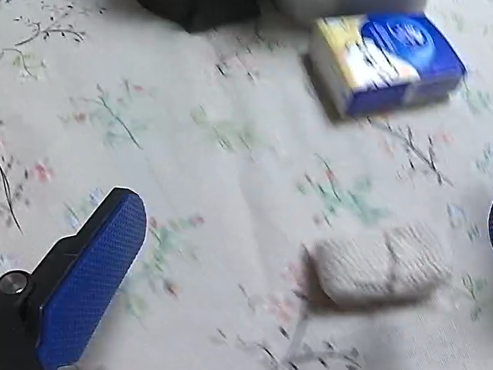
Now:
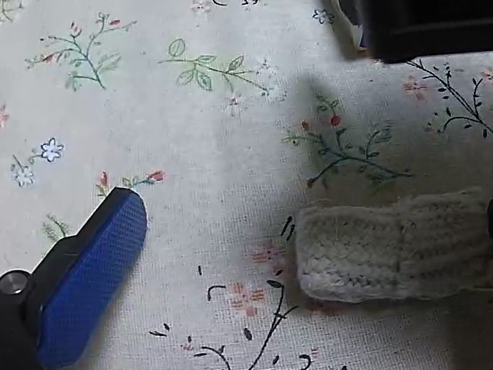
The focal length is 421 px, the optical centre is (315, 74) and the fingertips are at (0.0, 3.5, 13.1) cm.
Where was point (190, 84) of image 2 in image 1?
[213, 145]
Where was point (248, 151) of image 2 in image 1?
[267, 199]
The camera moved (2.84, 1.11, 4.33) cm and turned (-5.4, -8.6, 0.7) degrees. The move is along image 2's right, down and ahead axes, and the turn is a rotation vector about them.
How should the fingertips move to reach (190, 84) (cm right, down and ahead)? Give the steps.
Same point in image 1: (213, 145)
Lens distortion: small
Without the rotation = (213, 145) rotated by (5.4, 8.6, -0.7) degrees = (279, 104)
Parallax in x = 279 - 190 = 89 px
Pixels from centre = 279 - 315 = -36 px
Depth = (focal length * move right - pixels from centre * move ahead) / parallax = (421 * 2.84 - (-36) * 4.33) / 89 = (1195.64 - (-155.88)) / 89 = 1351.52 / 89 = 15.2 cm
Right of the camera ≈ -4.7 cm
Down from the camera ≈ 0.4 cm
Offset = (right, down, depth) - fingertips = (-4.7, 0.4, 15.2) - (0.0, 3.5, 13.1) = (-4.7, -3.1, 2.1) cm
Between the fingers? no
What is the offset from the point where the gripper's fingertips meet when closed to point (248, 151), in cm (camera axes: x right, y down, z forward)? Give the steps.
Same point in image 1: (267, 199)
Lens distortion: small
Without the rotation = (267, 199) rotated by (5.4, 8.6, -0.7) degrees = (332, 156)
Parallax in x = 332 - 248 = 84 px
Pixels from centre = 332 - 315 = 17 px
Depth = (focal length * move right - pixels from centre * move ahead) / parallax = (421 * 2.84 - 17 * 4.33) / 84 = (1195.64 - 73.61) / 84 = 1122.03 / 84 = 13.4 cm
Right of the camera = (x - centre x) * depth / focal length = (248 - 315) * 13.4 / 421 = -2.1 cm
Down from the camera = (y - centre y) * depth / focal length = (151 - 74) * 13.4 / 421 = 2.5 cm
Offset = (right, down, depth) - fingertips = (-2.1, 2.5, 13.4) - (0.0, 3.5, 13.1) = (-2.1, -1.0, 0.3) cm
Between the fingers? maybe
